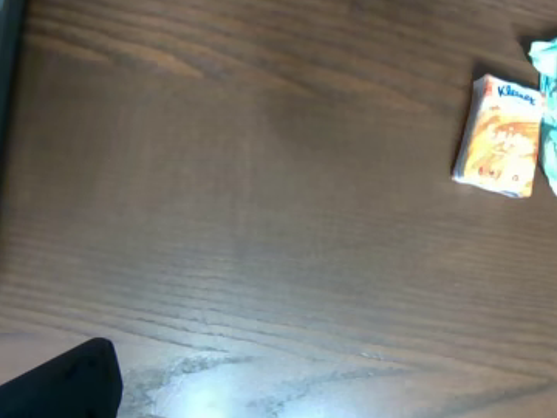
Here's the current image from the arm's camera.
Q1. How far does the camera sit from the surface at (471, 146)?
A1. 315 mm

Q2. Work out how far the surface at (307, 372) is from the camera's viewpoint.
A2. 346 mm

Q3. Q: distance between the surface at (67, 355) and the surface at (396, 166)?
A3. 287 mm

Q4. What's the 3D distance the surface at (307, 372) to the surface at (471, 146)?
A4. 188 mm

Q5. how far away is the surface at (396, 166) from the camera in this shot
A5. 347 mm

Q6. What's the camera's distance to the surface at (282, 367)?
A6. 347 mm

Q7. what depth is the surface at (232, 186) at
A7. 349 mm

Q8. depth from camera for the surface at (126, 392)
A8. 349 mm

